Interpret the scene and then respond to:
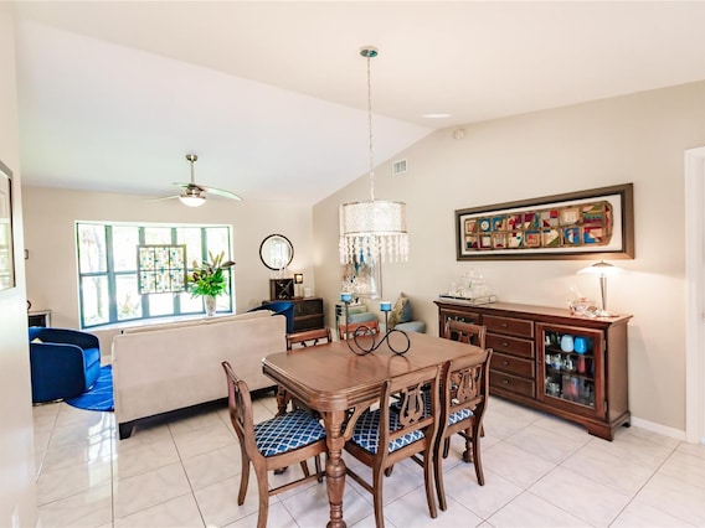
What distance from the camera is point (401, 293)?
5.43m

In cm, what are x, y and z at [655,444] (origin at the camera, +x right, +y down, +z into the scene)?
(237, 141, 288)

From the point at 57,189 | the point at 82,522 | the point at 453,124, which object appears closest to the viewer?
the point at 82,522

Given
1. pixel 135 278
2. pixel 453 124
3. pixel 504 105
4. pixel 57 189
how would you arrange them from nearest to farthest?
1. pixel 504 105
2. pixel 453 124
3. pixel 57 189
4. pixel 135 278

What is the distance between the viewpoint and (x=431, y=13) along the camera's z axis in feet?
6.89

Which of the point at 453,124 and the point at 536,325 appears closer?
the point at 536,325

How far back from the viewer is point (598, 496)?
2.29 metres

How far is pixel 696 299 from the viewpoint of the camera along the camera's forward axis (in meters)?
2.81

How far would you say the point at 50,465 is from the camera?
9.16 ft

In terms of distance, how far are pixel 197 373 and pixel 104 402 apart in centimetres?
138

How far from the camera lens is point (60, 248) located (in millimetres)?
5304

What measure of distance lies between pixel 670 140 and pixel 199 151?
465 cm

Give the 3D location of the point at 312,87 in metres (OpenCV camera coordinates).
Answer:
(-0.36, -1.58, 3.33)

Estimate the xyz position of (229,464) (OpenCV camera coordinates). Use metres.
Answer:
(-0.91, 1.48, 2.76)

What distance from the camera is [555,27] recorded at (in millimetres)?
2167

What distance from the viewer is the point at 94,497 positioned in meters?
2.41

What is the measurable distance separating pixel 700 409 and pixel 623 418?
0.51 m

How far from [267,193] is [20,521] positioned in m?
5.31

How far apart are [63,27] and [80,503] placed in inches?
119

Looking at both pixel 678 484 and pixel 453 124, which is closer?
pixel 678 484

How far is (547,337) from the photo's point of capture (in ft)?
10.9

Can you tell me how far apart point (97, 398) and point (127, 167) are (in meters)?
2.77

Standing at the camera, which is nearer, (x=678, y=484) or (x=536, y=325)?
(x=678, y=484)
